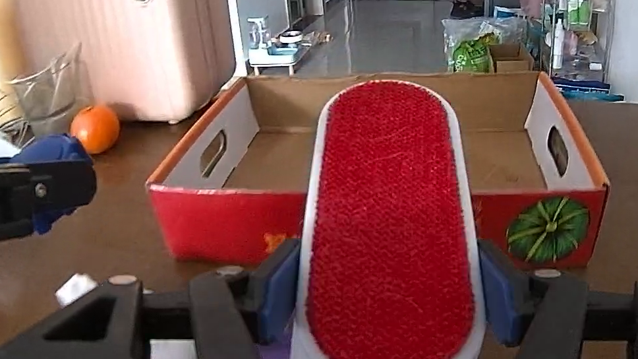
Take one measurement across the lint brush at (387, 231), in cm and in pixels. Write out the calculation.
Actual size ≈ 4.9 cm
Endpoints: (301, 233), (476, 229)
Apparent size = √((476 - 301)² + (233 - 229)²) = 175 px
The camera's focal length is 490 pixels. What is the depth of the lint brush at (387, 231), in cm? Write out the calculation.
Depth = focal length · actual size / apparent size = 490 · 4.9 / 175 = 13.7 cm
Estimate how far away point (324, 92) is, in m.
0.53
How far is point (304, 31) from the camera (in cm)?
379.4
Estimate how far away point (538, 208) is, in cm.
30.9
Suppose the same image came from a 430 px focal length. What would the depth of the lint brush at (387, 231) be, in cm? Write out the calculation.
Depth = focal length · actual size / apparent size = 430 · 4.9 / 175 = 12.0 cm
